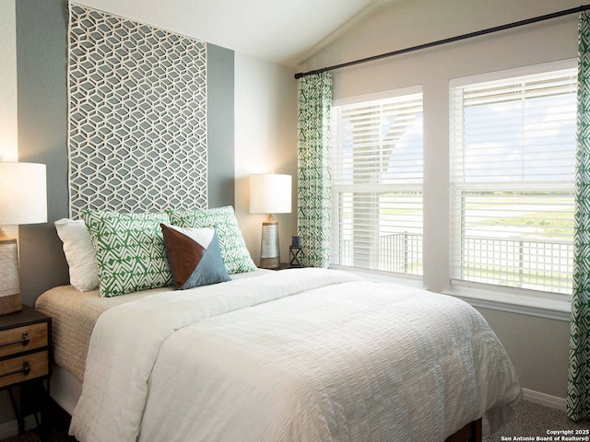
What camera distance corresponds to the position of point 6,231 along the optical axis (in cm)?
257

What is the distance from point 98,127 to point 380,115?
7.29ft

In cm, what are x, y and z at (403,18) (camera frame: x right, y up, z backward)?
(86, 160, -361)

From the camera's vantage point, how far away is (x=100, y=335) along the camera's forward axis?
204cm

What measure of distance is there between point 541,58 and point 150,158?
2706 mm

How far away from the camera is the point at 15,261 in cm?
239

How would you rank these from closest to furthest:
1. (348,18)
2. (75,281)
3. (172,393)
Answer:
(172,393)
(75,281)
(348,18)

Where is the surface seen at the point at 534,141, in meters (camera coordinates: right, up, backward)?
(1.60, 0.53, -3.04)

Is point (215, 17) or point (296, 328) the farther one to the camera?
point (215, 17)

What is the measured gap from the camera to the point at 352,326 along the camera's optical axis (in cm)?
190

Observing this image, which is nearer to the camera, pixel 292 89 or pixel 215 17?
pixel 215 17

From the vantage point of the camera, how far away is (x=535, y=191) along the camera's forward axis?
10.0 feet

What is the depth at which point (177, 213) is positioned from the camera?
10.1 feet

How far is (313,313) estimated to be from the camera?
206cm

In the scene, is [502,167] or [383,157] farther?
[383,157]

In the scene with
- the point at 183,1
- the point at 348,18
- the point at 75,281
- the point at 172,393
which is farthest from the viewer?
the point at 348,18

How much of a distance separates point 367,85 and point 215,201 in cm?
162

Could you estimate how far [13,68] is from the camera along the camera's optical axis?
2584 millimetres

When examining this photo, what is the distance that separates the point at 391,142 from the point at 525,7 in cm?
131

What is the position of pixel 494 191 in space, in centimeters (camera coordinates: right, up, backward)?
(141, 21, -323)

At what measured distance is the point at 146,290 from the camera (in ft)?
8.59

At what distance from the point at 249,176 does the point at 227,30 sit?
1154 millimetres

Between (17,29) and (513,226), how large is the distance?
3.33 m
